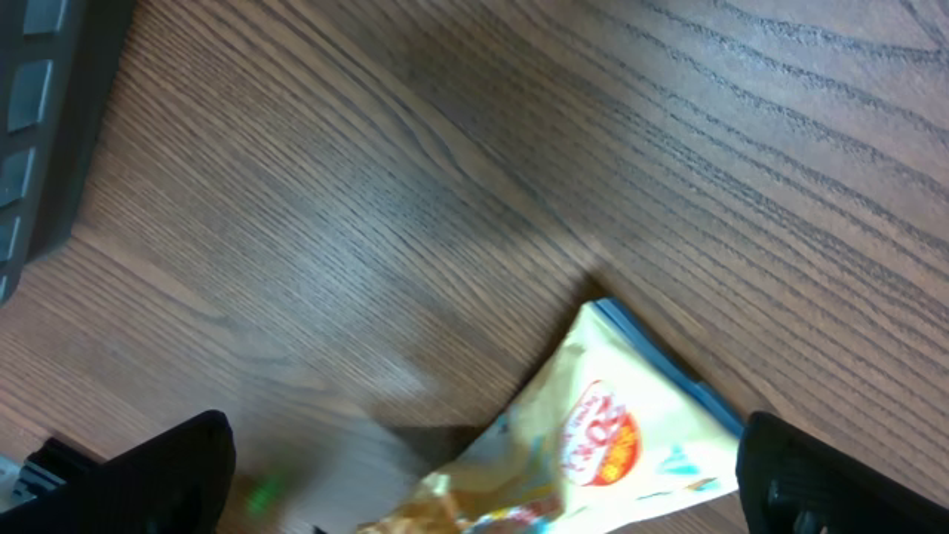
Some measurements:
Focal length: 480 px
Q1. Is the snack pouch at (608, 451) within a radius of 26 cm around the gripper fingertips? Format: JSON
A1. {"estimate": true}

